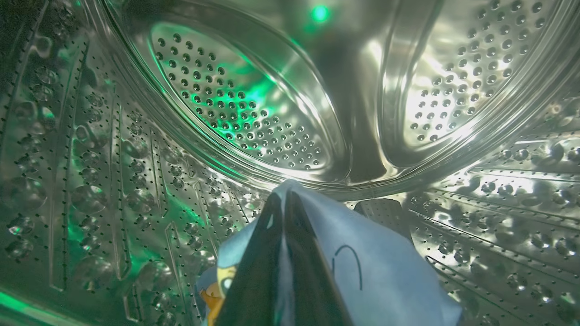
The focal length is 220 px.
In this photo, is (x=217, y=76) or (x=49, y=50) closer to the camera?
(x=49, y=50)

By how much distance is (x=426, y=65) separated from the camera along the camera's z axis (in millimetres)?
248

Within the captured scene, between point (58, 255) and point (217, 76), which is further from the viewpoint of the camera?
point (217, 76)

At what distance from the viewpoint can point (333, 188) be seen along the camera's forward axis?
37.5 cm

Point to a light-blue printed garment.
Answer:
(385, 280)

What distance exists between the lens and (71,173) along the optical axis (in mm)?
196

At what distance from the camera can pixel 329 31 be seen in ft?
0.74

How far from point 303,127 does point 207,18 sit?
6.94 inches

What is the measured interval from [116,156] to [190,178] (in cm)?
9.1

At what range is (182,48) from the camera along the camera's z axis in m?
0.29

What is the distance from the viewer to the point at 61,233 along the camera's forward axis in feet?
0.56

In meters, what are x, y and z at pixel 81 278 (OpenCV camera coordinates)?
(-0.165, 0.099, 0.169)

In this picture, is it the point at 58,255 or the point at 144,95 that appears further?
the point at 144,95

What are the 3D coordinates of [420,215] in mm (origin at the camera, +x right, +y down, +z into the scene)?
(179, 81, 296)

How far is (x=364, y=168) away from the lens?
1.130 feet

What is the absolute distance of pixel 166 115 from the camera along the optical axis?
321 millimetres

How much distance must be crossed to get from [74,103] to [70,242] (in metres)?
0.14

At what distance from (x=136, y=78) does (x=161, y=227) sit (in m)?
0.20
